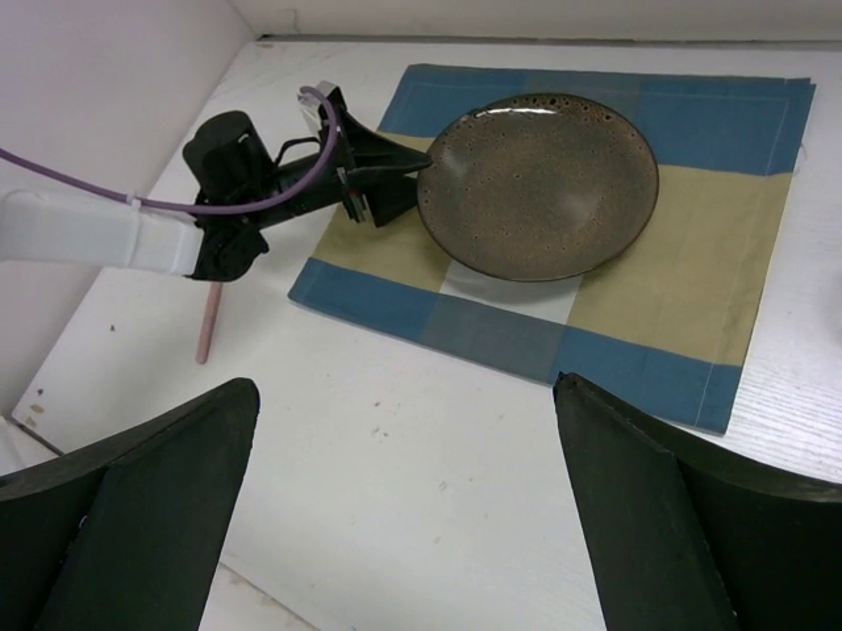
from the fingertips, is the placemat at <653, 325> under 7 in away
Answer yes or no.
no

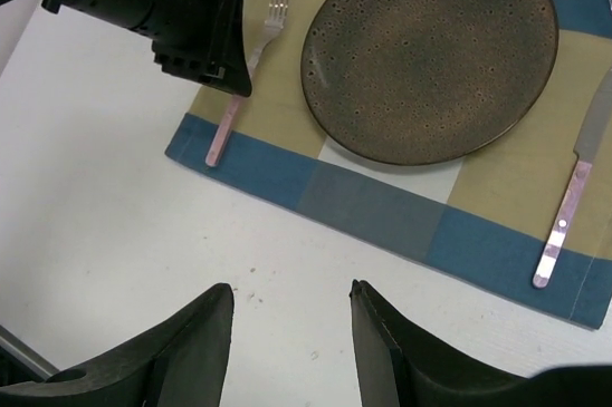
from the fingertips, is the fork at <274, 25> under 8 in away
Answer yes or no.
no

